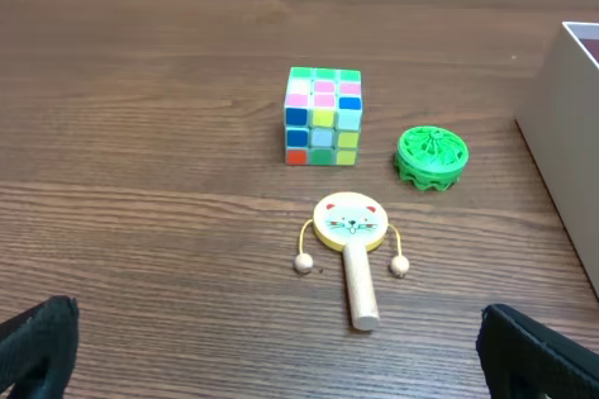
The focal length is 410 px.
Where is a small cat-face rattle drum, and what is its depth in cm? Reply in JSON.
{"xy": [352, 237], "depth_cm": 26.8}
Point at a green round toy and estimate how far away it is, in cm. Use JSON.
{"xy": [432, 157], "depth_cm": 30.7}
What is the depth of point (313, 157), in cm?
32.9
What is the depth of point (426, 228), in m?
0.288
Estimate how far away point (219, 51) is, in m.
0.470
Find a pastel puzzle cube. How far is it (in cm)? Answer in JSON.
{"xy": [324, 114], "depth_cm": 29.8}
